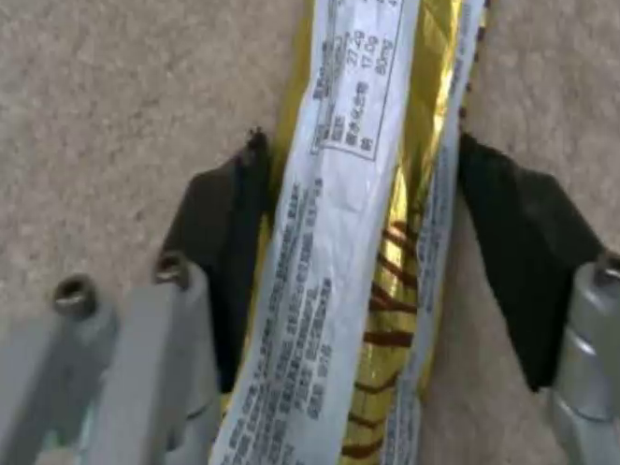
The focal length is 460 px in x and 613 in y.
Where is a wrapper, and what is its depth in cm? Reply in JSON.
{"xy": [344, 313], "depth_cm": 10.4}
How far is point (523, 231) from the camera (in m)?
0.09
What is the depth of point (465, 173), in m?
0.12
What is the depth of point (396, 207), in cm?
10.9
